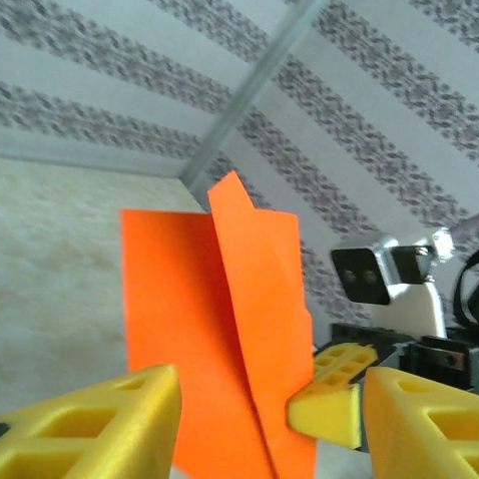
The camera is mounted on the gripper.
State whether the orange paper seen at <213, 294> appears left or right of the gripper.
Left.
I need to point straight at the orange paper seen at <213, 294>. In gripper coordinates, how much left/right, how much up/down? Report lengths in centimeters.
Left: 2.9cm / down: 3.8cm.
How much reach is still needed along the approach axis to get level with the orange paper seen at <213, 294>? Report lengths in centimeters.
Approx. 9.6cm.
